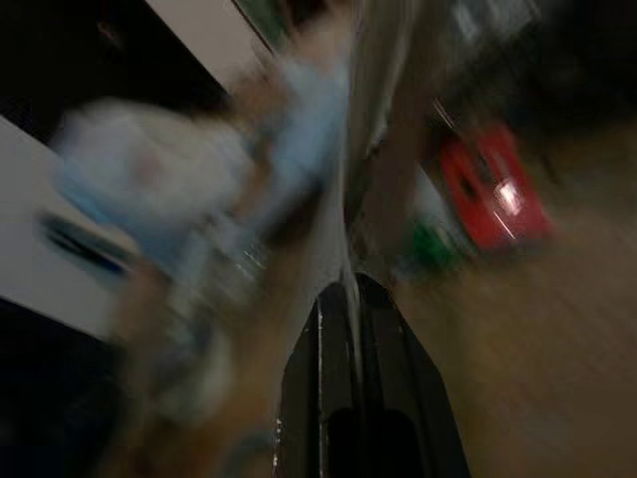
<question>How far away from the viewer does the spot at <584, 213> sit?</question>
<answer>18.9 cm</answer>
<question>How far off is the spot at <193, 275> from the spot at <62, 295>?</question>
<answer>64.6 cm</answer>
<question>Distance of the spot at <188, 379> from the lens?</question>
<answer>29.0 cm</answer>
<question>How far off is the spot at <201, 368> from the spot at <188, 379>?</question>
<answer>1.4 cm</answer>
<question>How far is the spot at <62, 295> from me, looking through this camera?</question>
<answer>79.4 cm</answer>
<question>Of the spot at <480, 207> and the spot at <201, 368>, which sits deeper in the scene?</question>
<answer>the spot at <201, 368></answer>
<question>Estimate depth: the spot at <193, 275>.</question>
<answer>30.4 cm</answer>
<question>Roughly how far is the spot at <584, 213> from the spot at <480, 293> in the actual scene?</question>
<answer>6.0 cm</answer>
